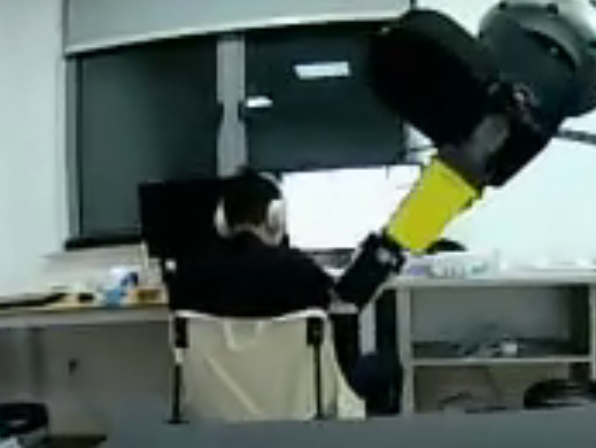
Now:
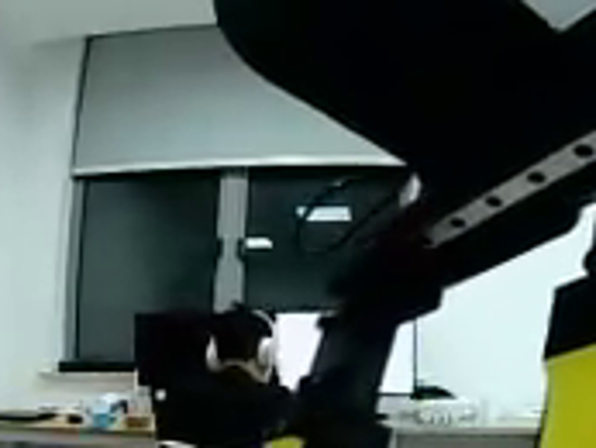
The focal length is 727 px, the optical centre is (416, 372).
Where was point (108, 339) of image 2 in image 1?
[113, 212]
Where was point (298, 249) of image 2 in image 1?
[298, 105]
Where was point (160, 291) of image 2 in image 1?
[163, 158]
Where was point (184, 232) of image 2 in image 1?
[183, 98]
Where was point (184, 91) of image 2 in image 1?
out of view
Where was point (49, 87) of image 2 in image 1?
out of view
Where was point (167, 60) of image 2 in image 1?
out of view
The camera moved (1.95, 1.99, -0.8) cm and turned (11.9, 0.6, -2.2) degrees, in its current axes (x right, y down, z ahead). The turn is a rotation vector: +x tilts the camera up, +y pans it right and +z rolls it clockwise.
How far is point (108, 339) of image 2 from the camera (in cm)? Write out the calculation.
Same point in image 1: (113, 212)
Lens distortion: too large to triangulate
Depth ≈ 300.9 cm
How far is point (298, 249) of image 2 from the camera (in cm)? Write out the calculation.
Same point in image 1: (298, 105)
Lens distortion: too large to triangulate
Depth ≈ 299.0 cm
